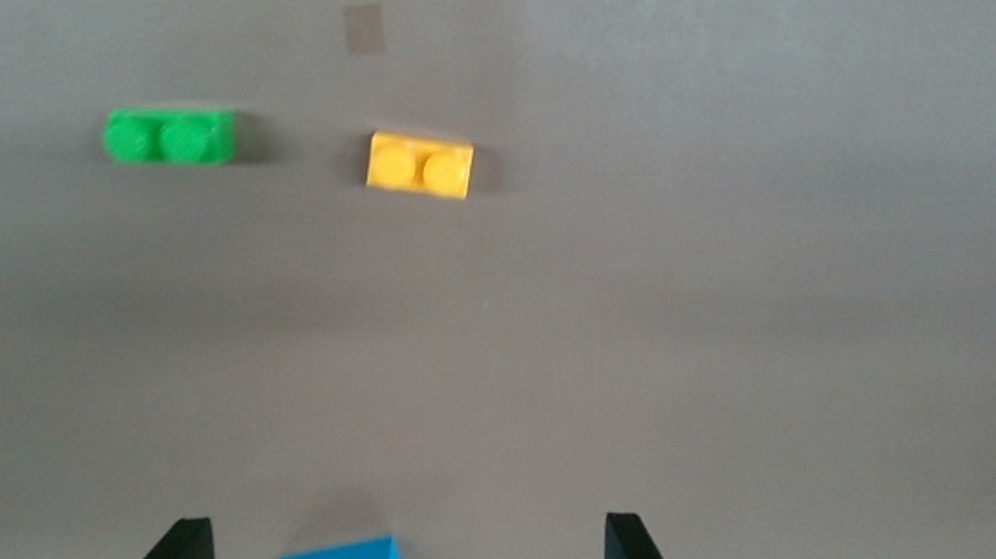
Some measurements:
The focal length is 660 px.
Operator: If the gripper moves right in the camera's view, relative to the green brick seen at <181, 137> is it heading toward it or away from it? Format: JSON
Robot: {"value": "away from it"}
Operator: If the image's left-right axis were reversed, which side of the yellow block seen at <405, 163> would the green brick seen at <181, 137> be on: right or left? Format: JSON
Robot: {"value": "right"}
